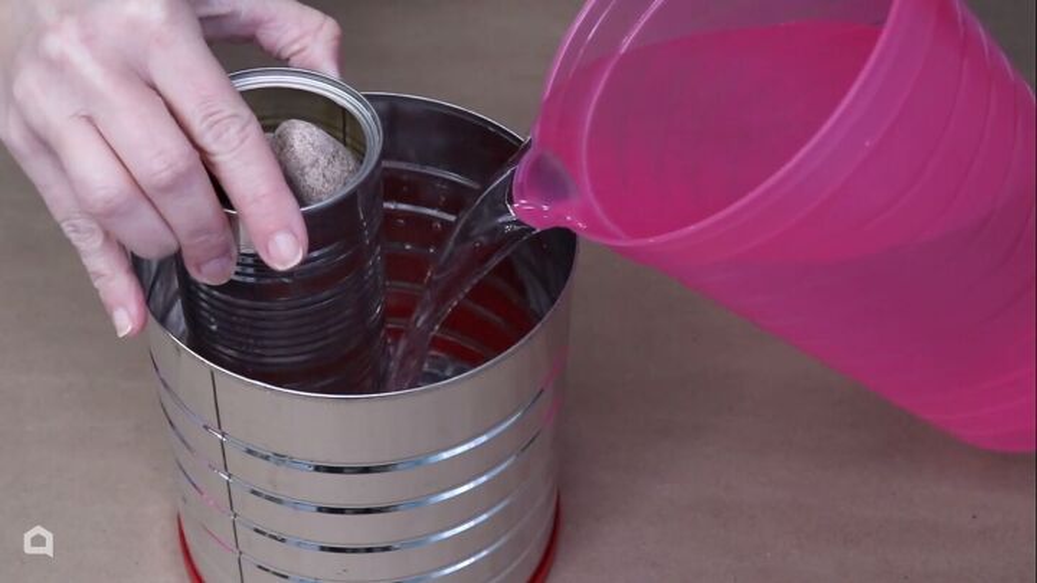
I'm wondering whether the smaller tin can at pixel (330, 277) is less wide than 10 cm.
yep
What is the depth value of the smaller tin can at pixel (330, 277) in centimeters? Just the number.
71.1
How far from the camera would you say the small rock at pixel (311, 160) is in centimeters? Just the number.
69.4
